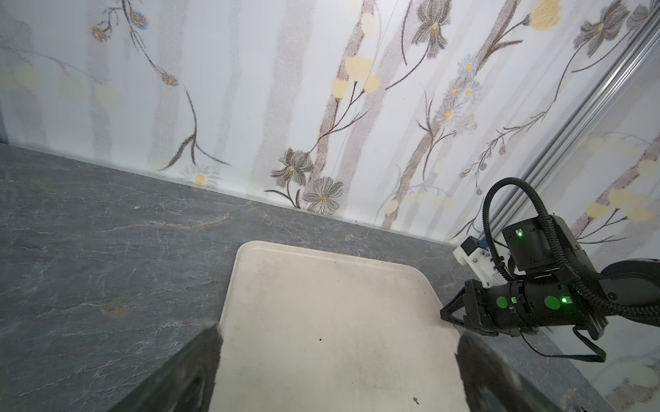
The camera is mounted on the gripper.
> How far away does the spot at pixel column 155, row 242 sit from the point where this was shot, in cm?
35.8 cm
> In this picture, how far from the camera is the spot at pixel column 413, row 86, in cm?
52.9 cm
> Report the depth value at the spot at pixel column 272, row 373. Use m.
0.273 m
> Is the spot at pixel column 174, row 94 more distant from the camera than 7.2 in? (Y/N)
Y
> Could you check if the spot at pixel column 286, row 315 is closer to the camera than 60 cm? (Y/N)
Y
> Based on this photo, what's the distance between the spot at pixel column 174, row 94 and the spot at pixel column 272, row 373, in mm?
471 mm
